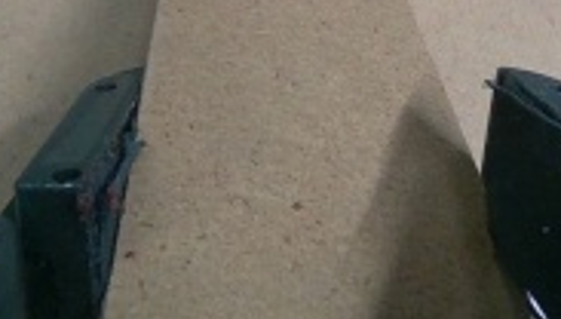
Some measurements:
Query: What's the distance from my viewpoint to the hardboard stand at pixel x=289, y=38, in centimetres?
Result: 10.1 centimeters
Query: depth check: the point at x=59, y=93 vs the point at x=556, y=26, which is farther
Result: The point at x=556, y=26
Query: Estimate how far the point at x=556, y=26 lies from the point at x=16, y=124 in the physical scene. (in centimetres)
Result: 13.6 centimeters
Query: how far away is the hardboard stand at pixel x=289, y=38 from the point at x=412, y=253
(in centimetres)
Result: 3.7 centimeters
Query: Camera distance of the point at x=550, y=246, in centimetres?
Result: 8.1 centimeters
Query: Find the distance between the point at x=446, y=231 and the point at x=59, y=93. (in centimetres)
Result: 8.3 centimeters
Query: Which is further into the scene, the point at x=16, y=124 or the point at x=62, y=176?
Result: The point at x=16, y=124
